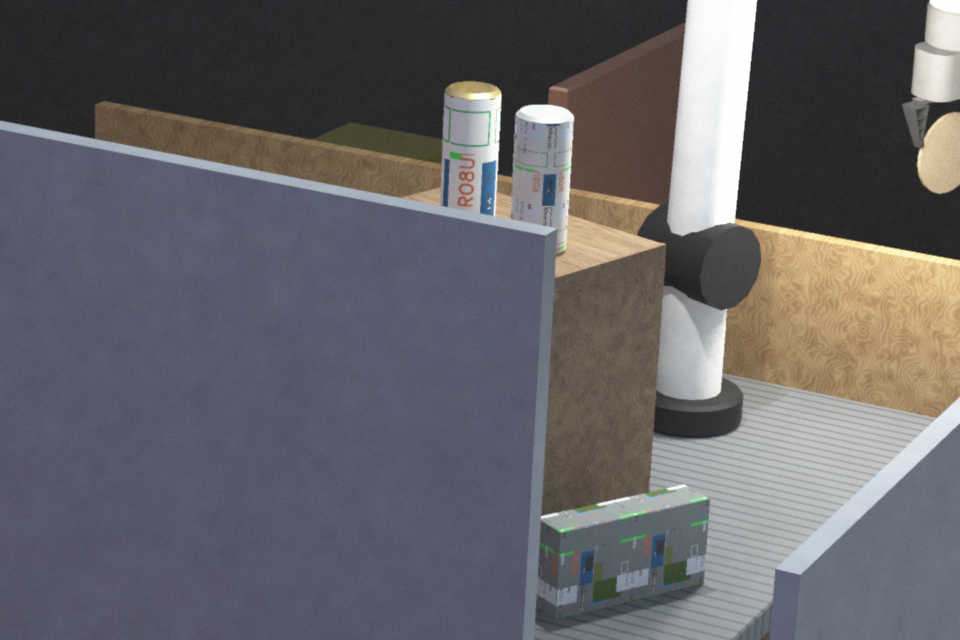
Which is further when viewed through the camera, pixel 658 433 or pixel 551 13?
pixel 551 13

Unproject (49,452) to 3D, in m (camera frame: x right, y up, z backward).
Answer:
(-0.342, -0.105, -2.418)

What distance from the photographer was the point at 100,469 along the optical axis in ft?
7.873

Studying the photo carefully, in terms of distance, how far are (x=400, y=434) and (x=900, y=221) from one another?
345.1 cm

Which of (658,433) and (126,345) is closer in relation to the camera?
(126,345)

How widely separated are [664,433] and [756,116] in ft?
8.075

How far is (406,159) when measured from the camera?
11.547ft

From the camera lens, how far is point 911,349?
3282mm

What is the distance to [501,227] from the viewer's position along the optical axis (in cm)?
217.4

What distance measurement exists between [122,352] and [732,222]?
98.1cm

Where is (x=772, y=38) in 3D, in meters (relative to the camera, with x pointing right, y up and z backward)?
(0.533, 0.513, -5.542)

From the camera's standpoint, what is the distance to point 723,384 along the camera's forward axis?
325.8cm

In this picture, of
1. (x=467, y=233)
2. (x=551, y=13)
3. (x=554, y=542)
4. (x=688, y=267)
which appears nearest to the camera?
(x=467, y=233)

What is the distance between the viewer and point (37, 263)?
2.372 meters

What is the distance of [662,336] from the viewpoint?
320.8cm

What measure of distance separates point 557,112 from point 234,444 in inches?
23.60

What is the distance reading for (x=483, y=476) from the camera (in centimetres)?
223.9
